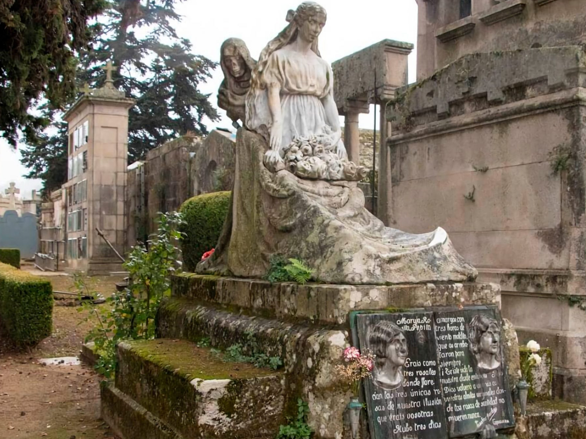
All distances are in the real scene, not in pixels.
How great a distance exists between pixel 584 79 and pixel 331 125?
8.38ft

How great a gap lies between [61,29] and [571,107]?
709 centimetres

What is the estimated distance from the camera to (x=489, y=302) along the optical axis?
4.68 m

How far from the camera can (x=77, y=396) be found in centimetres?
735

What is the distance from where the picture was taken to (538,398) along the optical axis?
5.17 m

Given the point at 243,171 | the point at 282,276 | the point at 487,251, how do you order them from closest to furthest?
1. the point at 282,276
2. the point at 243,171
3. the point at 487,251

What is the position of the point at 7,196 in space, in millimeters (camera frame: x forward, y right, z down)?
(47375, -18761, -1522)

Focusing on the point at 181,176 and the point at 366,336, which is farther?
the point at 181,176

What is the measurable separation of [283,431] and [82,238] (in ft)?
63.2

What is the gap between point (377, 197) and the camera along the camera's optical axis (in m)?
13.4

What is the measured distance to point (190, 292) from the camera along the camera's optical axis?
6431mm

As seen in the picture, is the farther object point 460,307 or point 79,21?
point 79,21

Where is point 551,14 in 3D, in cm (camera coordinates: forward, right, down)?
(743, 277, -220)

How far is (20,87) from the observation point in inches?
426

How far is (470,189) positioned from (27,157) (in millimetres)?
30528

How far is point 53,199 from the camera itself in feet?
97.0

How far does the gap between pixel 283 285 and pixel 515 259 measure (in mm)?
3362

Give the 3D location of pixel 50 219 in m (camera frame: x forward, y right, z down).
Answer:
(29.47, -9.94, 0.02)

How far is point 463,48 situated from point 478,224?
7.80ft

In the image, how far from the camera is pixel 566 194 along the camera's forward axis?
21.9 feet

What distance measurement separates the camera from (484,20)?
324 inches

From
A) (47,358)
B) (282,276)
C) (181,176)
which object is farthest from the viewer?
(181,176)

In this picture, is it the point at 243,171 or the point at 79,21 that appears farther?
the point at 79,21
